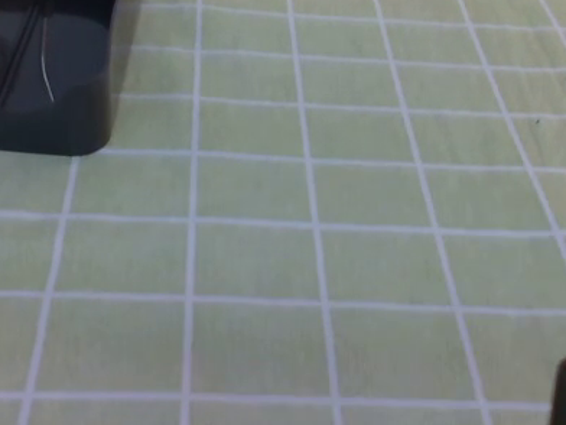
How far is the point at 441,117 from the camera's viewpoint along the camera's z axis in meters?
0.40

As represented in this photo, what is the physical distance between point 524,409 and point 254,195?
0.13 metres

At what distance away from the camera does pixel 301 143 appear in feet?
1.24

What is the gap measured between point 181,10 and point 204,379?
8.99 inches

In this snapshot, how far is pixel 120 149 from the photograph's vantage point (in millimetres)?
362

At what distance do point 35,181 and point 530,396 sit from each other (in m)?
0.20

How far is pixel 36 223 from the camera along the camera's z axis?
0.33 meters

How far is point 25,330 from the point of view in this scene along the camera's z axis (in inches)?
11.45

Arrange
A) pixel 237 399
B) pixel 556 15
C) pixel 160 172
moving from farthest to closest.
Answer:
pixel 556 15
pixel 160 172
pixel 237 399

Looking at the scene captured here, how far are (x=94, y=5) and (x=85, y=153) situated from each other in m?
0.12

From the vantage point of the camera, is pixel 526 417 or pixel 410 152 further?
pixel 410 152

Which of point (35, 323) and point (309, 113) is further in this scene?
point (309, 113)

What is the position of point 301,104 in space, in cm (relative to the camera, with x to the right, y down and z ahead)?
(0.8, -4.9, 40.0)

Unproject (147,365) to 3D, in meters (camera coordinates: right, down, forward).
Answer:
(-0.044, 0.050, 0.286)

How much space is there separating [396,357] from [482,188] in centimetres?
10.3

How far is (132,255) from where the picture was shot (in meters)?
0.32

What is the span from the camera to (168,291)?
30.9cm

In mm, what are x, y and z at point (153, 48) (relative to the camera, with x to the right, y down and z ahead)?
(-62, -79, 419)

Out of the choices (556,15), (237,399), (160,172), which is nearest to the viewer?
(237,399)

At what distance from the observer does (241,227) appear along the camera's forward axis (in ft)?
1.10

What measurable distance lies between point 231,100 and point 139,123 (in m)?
0.05

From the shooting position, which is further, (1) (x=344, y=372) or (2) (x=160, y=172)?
(2) (x=160, y=172)

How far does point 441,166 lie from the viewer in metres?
0.38
